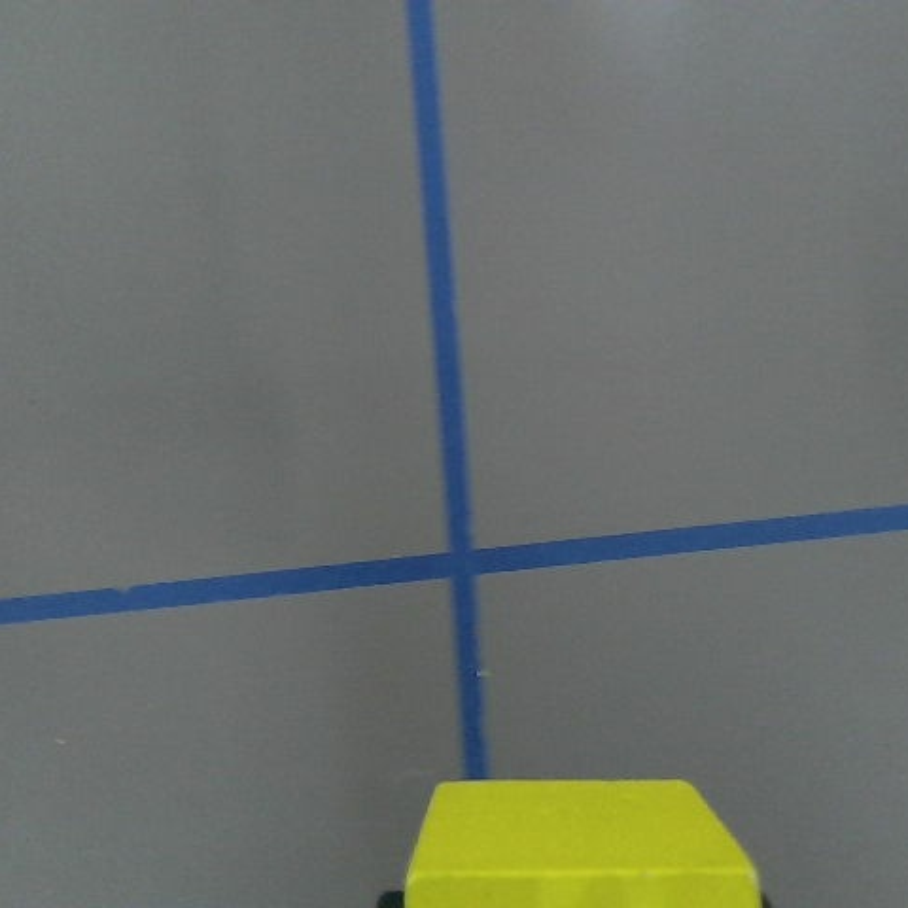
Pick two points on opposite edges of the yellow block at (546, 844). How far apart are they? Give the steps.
Physical span ~ 5.0 cm
Endpoints: (417, 844), (736, 844)
Span in the image = 736 - 417 = 319 px
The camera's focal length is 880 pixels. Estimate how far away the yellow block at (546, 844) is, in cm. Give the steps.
Distance from the camera = focal length * physical span / span in the image = 880 * 5.0 / 319 = 13.8 cm
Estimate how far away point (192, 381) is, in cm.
34.3
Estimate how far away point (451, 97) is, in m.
0.339
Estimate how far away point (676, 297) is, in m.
0.341
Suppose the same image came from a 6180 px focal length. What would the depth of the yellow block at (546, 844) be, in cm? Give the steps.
Distance from the camera = focal length * physical span / span in the image = 6180 * 5.0 / 319 = 96.9 cm
